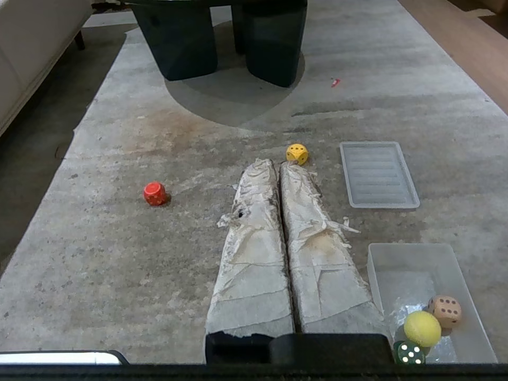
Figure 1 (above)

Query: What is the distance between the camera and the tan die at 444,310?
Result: Estimated at 68.7 cm.
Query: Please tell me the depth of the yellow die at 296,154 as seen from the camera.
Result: About 103.4 cm.
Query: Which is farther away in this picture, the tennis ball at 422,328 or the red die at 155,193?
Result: The red die.
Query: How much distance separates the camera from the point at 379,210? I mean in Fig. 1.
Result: Roughly 93.3 cm from the viewpoint.
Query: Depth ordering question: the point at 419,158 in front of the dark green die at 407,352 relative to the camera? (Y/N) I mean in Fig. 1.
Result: N
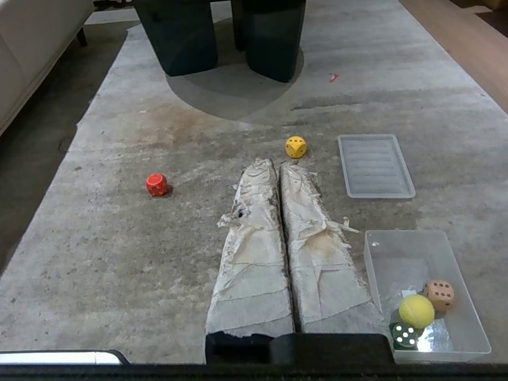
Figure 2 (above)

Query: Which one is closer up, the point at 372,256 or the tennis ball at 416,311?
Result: That's the tennis ball at 416,311.
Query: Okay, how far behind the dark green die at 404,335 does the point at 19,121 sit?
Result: I'd say 68.5 cm.
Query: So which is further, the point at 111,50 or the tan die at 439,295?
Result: The point at 111,50 is further away.
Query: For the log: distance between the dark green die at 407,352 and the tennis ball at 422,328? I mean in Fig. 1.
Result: About 5.9 cm apart.
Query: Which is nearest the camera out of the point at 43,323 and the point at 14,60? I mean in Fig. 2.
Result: It looks like the point at 43,323 is nearer.
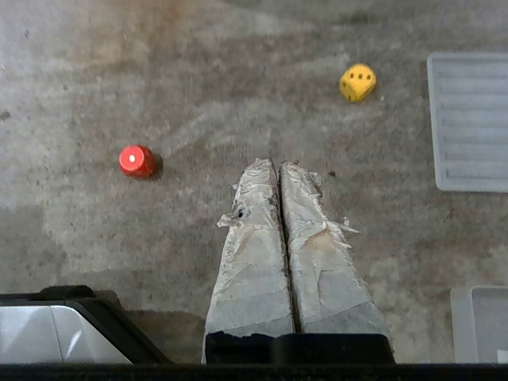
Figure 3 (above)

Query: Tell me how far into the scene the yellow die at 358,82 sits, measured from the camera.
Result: About 62.8 cm from the camera.
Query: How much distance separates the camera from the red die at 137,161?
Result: Close to 61.7 cm.
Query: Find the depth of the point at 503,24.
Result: Around 69.6 cm.
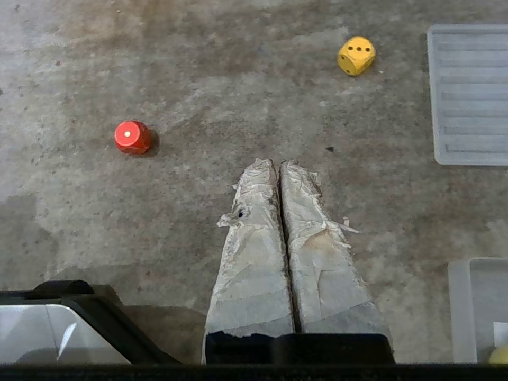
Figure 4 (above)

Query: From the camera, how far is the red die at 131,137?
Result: Roughly 60.9 cm from the viewpoint.
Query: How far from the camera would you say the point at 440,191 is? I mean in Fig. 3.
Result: I'd say 63.3 cm.
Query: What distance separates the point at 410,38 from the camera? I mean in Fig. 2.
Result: Estimated at 162.3 cm.
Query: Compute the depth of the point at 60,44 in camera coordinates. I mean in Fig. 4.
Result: The depth is 70.2 cm.
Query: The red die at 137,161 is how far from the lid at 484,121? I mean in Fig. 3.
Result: Approximately 65.4 cm.
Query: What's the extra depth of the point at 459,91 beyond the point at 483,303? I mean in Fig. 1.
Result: Estimated 56.1 cm.
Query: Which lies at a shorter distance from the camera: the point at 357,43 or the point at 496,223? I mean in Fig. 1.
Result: That's the point at 496,223.
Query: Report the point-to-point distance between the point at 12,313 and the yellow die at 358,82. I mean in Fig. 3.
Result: That's roughly 62.2 cm.
